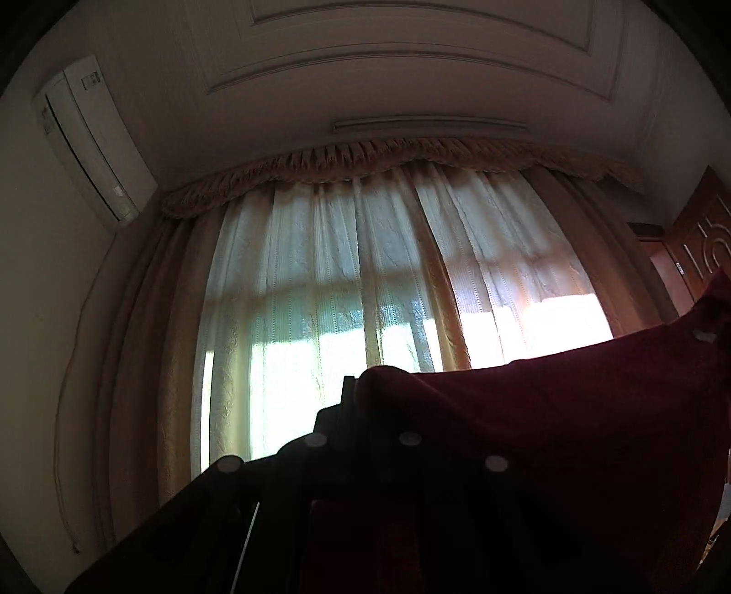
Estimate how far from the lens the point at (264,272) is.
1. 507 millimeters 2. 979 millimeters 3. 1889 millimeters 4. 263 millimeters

2

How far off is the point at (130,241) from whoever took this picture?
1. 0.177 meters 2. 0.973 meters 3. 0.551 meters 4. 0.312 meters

2

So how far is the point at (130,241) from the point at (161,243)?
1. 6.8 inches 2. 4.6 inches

1

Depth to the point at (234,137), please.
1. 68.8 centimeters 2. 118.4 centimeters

2

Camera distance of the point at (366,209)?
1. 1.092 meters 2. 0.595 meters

1

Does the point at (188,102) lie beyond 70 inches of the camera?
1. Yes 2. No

2

